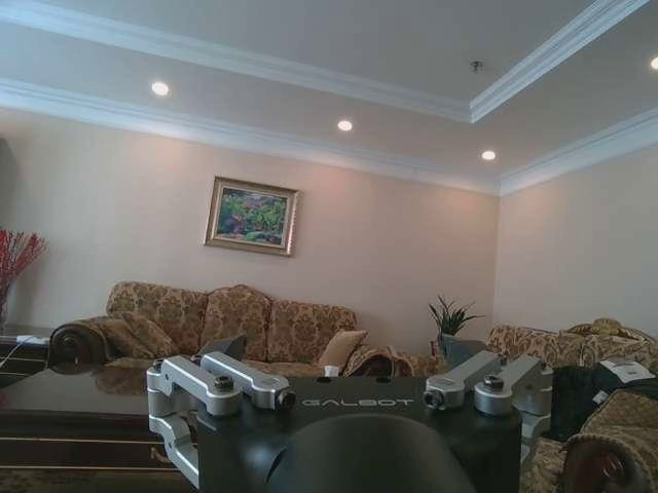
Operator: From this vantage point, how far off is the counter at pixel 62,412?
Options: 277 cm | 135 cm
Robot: 135 cm
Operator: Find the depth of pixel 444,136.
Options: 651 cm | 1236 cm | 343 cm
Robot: 343 cm
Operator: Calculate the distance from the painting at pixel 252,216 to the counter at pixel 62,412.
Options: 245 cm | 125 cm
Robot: 245 cm
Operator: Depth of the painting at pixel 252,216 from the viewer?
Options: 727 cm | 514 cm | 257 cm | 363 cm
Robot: 363 cm
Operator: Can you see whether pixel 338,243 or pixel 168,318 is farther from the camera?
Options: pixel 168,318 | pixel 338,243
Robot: pixel 338,243
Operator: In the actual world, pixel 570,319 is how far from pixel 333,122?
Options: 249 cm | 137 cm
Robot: 249 cm
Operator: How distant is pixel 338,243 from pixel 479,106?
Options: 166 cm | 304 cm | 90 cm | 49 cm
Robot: 166 cm
